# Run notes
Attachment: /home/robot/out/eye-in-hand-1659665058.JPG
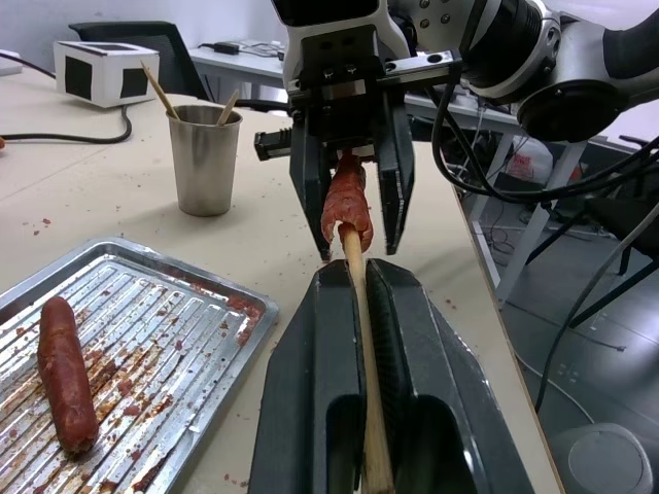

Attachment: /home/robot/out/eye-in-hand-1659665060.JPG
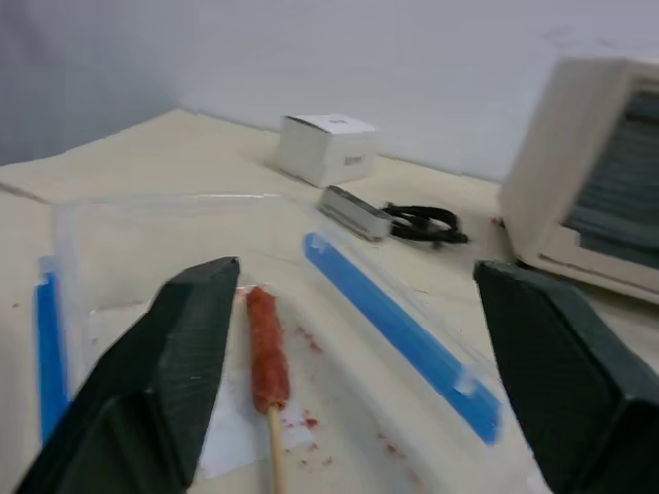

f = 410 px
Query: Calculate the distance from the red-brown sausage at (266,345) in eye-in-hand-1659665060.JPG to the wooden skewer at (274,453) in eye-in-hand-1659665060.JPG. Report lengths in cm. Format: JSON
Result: {"result_cm": 5.7}
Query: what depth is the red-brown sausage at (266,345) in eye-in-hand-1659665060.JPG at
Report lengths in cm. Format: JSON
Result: {"result_cm": 20.8}
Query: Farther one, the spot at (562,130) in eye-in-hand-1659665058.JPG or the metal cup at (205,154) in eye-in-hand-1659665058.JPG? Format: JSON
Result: {"result": "metal cup at (205,154) in eye-in-hand-1659665058.JPG"}
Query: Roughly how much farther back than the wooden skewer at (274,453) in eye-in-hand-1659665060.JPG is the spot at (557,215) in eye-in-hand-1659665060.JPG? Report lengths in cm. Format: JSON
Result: {"result_cm": 17.2}
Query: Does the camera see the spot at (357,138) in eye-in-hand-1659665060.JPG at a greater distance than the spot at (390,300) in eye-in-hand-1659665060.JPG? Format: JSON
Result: {"result": true}
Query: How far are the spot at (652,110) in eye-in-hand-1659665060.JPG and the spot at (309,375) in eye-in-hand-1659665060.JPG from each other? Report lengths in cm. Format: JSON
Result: {"result_cm": 30.6}
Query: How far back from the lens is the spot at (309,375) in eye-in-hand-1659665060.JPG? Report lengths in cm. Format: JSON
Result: {"result_cm": 21.2}
